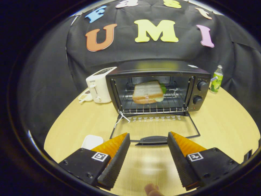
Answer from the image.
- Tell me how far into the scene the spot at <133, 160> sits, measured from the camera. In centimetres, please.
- around 16.6 centimetres
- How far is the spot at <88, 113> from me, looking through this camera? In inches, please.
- around 14.3 inches
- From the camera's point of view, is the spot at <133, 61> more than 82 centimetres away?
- no
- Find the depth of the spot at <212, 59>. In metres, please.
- around 0.455 metres
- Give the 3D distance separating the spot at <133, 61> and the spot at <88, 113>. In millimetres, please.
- around 493 millimetres
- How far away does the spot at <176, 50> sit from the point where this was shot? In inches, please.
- around 19.9 inches
